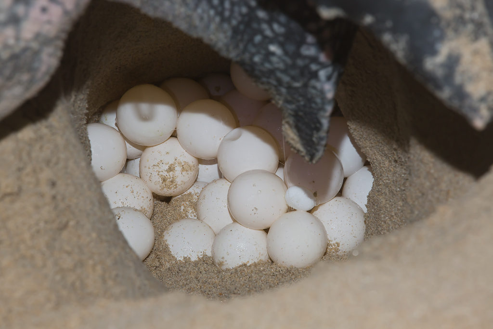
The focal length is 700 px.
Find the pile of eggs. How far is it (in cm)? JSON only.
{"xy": [227, 173], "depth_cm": 60.9}
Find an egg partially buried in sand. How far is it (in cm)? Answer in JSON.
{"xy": [168, 168], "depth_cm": 62.5}
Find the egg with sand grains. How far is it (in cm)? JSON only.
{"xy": [296, 240], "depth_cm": 56.8}
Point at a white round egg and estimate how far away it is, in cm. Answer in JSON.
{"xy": [146, 115], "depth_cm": 60.5}
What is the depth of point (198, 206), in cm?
62.7
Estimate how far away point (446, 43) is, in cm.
41.1
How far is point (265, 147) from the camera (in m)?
0.602
